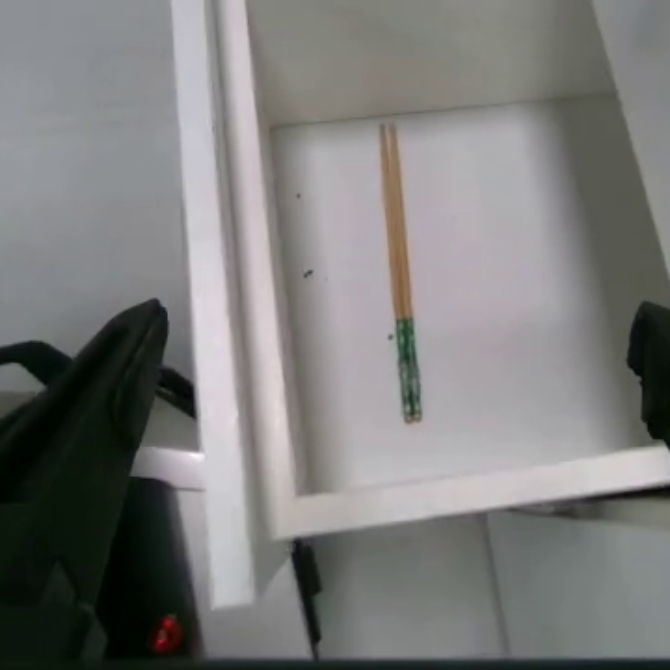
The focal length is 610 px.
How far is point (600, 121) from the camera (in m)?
0.499
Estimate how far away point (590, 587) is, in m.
0.415
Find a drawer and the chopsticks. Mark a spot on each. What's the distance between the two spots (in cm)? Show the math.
Drawer: at (233, 373), depth ≈ 27.1 cm
Chopsticks: at (401, 261), depth ≈ 47.2 cm
Gap in the image plane ≈ 11.6 cm
Depth gap = 47.2 - 27.1 = 20.1 cm
Straight-line distance = √(gap in the image plane² + depth gap²) = √(11.6² + 20.1²) = 23.2 cm
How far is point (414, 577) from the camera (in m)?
0.737
